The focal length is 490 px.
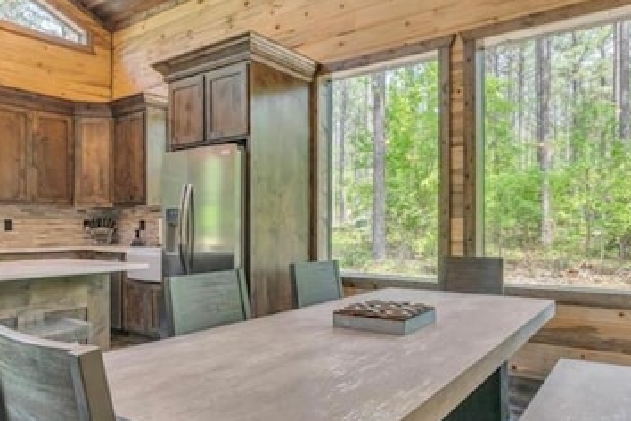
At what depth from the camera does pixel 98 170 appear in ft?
19.4

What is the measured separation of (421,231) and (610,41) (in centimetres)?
176

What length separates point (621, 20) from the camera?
2905 millimetres

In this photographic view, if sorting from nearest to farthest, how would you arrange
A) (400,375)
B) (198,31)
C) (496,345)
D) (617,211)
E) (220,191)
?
(400,375) < (496,345) < (617,211) < (220,191) < (198,31)

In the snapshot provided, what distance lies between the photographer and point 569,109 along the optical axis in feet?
9.86

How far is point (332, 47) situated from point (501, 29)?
1.45 metres

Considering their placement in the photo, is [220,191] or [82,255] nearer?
[220,191]

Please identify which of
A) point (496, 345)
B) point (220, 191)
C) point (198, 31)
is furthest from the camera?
point (198, 31)

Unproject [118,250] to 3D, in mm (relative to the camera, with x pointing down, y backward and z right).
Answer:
(434, -5460, -2066)

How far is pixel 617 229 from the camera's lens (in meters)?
2.85

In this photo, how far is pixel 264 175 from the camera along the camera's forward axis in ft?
12.8

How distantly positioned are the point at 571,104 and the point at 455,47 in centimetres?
92

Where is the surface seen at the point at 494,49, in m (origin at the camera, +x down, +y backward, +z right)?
(-1.14, -3.41, 1.28)

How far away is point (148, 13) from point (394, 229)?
415 cm

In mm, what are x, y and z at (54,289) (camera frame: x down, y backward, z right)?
(444, -2871, -1431)

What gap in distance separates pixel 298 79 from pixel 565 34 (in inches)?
81.8

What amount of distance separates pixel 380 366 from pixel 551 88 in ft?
8.53

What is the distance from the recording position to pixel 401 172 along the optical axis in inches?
151

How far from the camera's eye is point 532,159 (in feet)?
10.4

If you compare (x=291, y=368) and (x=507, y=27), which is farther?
(x=507, y=27)

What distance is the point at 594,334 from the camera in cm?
283

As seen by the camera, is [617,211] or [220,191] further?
[220,191]

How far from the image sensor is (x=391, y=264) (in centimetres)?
387
